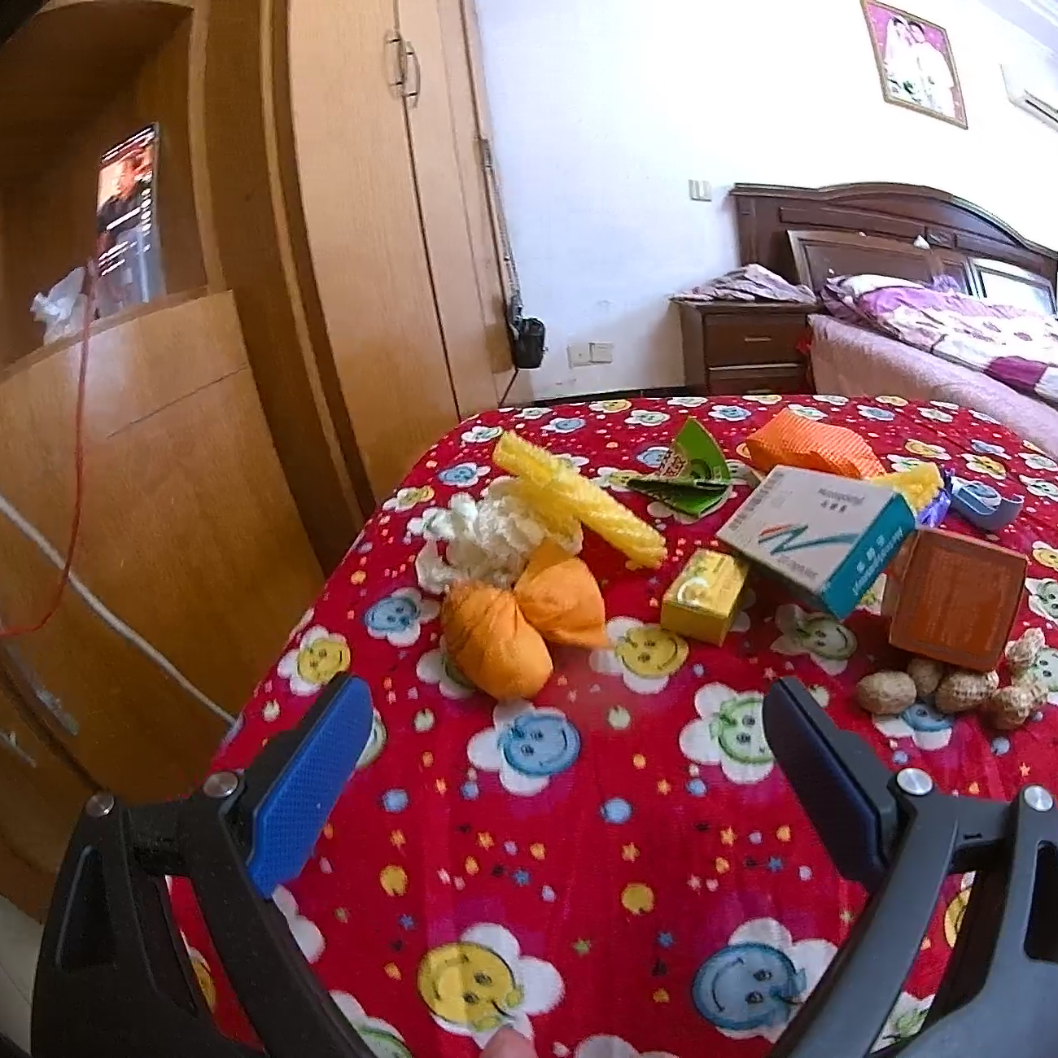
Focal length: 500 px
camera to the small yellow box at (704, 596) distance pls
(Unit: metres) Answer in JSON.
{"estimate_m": 0.190}
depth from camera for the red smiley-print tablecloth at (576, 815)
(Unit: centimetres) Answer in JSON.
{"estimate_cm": 13.7}
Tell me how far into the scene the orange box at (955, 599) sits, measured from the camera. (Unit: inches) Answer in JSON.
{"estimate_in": 5.3}
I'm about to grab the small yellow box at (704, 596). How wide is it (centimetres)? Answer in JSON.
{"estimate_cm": 2.9}
